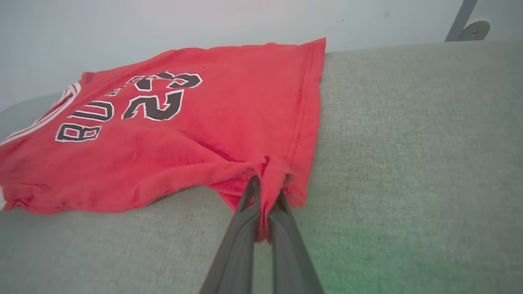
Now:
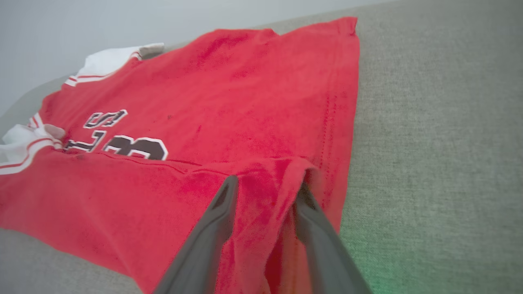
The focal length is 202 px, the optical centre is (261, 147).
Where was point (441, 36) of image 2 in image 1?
[421, 96]
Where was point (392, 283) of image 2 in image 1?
out of view
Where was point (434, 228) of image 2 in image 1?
out of view
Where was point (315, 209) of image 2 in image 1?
on the gripper
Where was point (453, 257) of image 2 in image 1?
out of view
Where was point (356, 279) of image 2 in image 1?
on the gripper
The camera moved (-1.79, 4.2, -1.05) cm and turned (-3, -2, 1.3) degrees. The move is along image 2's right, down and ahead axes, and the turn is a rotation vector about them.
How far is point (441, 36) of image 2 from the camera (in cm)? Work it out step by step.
In image 1: (421, 96)
Lens distortion: too large to triangulate
Depth ≈ 16.2 cm
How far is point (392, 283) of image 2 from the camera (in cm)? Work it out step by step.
In image 1: out of view, so can't triangulate
Depth ≈ 9.7 cm
